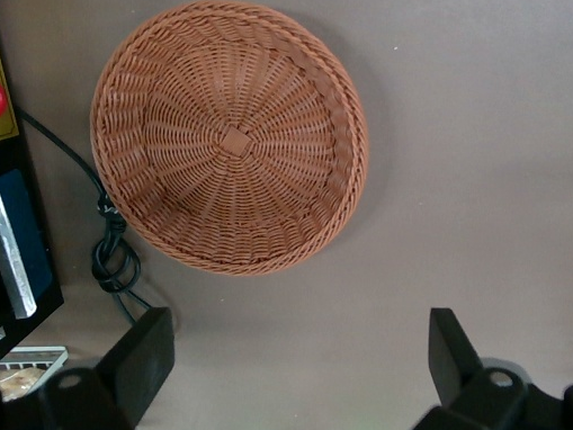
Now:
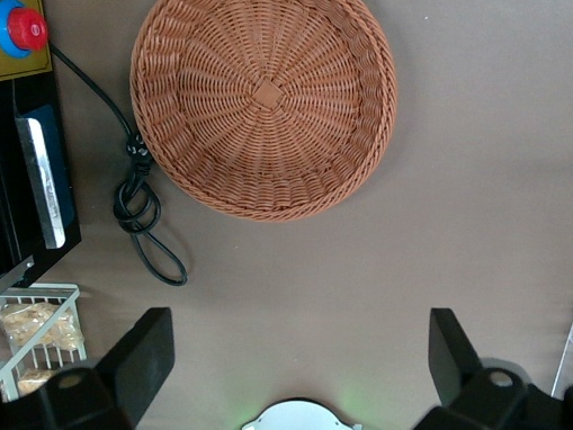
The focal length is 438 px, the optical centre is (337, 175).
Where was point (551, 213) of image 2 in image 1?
[557, 245]
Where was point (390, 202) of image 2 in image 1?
[378, 244]
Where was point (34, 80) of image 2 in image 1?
out of view
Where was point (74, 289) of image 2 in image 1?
[62, 351]
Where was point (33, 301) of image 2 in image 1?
[21, 366]
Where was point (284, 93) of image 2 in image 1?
[251, 140]
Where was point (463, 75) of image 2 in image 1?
[442, 105]
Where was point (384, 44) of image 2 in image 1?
[347, 82]
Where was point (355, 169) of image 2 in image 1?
[331, 215]
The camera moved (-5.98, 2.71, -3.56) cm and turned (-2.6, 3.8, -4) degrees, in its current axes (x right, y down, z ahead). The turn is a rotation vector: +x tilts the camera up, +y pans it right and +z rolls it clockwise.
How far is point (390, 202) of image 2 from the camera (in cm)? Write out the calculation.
Same point in image 1: (378, 244)
Lens distortion: small
With the camera's turn undone = (378, 244) rotated by (2.6, -3.8, 4) degrees = (345, 225)
Shift in x = 345 - 390 = -45 px
Pixels from centre = 345 - 337 = 8 px
Depth = (focal length * move right - pixels from centre * move ahead) / shift = (438 * (-5.98) - 8 * (-3.56)) / (-45) = (-2619.24 - (-28.48)) / (-45) = -2590.76 / (-45) = 57.6 cm
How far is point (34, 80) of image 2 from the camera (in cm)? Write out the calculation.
Same point in image 1: out of view, so can't triangulate
Depth ≈ 47.3 cm
